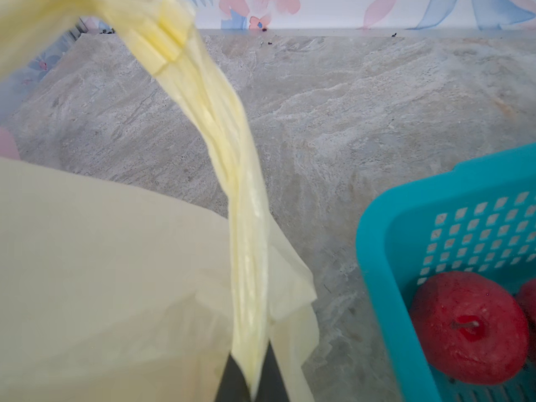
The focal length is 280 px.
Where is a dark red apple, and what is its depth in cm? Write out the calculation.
Position in the image: (469, 320)
Endpoints: (448, 375), (491, 280)
Size in pixels = √((491 − 448)² + (375 − 280)²) = 104 px
Real size ≈ 5.9 cm
Depth = focal length × real size ÷ size in pixels = 280 × 5.9 ÷ 104 = 15.9 cm
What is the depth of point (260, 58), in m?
0.417
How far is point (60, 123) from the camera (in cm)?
43.9
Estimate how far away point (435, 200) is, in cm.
15.4
